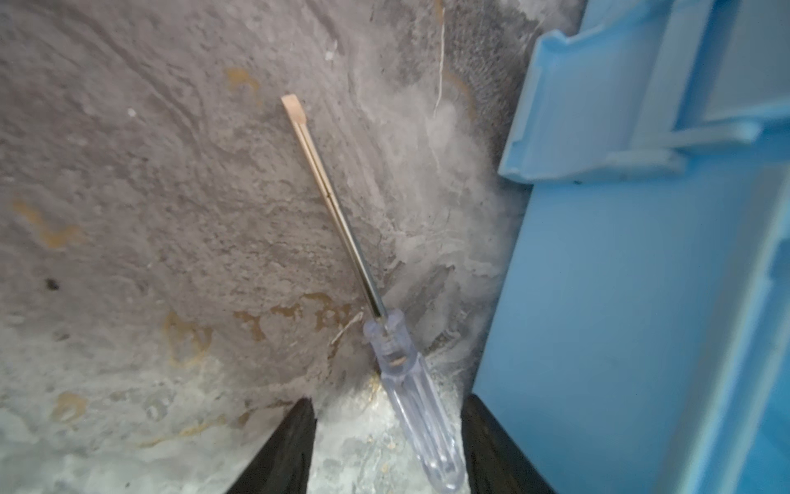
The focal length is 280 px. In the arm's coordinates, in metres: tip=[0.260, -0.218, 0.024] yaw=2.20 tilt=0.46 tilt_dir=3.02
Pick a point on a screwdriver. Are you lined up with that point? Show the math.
Screwdriver: at (407, 383)
Where the gripper would land: (372, 390)
Offset right in the image ≈ 0.011 m
Offset up in the image ≈ 0.005 m
Image right, in the arm's axes = (cos(yaw), sin(yaw)) = (cos(2.20), sin(2.20)) = (-0.589, 0.808)
Image up, in the arm's axes = (-sin(yaw), cos(yaw)) = (-0.808, -0.589)
Move = offset right · image right + offset up · image up = 0.011 · (-0.589, 0.808) + 0.005 · (-0.808, -0.589) = (-0.011, 0.006) m
Target = tip + move = (0.260, -0.218) + (-0.011, 0.006) = (0.249, -0.212) m
Distance to move = √((-0.011)² + 0.006²) = 0.013 m
Lined up (within 0.02 m)? 0.013 < 0.02, so yes
